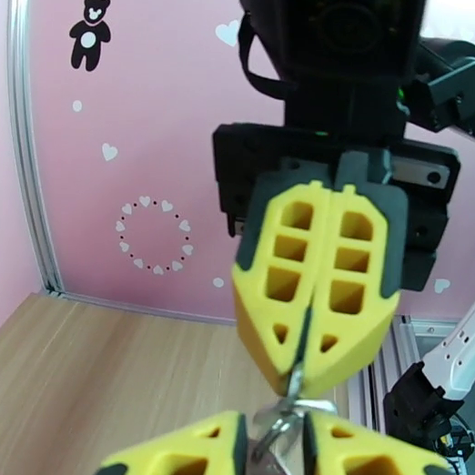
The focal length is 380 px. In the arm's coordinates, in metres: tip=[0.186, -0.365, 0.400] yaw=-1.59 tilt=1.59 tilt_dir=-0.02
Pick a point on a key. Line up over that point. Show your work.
Key: pixel (298, 378)
Spot straight below the gripper: below the image
Offset right in the image ≈ 0.005 m
Offset up in the image ≈ 0.013 m
Image right, in the arm's axes = (cos(yaw), sin(yaw)) = (cos(-1.59), sin(-1.59)) = (-0.019, -1.000)
Image up, in the arm's axes = (-sin(yaw), cos(yaw)) = (1.000, -0.019)
Move = offset right * image right + offset up * image up = 0.005 * (-0.019, -1.000) + 0.013 * (1.000, -0.019) = (0.013, -0.005) m
New position = tip + move = (0.186, -0.365) + (0.013, -0.005) = (0.199, -0.370) m
Distance to move = sqrt(0.013^2 + (-0.005)^2) = 0.014 m
Already lined up (within 0.02 m)? 0.014 < 0.02, so yes
